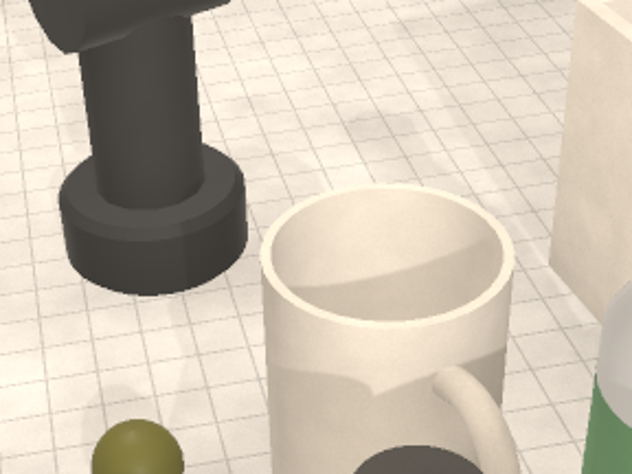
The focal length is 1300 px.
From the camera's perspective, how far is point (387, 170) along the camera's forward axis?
62.5 centimetres

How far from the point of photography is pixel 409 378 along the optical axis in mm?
358

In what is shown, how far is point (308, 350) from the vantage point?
1.186 ft

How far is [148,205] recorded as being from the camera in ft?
1.760

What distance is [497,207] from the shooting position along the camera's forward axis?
0.597 m

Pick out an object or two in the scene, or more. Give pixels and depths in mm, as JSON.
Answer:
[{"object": "mug", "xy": [376, 367], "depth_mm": 355}, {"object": "ball", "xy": [137, 466], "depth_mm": 425}]

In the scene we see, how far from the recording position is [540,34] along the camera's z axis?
0.738 metres

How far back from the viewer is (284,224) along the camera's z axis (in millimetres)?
390
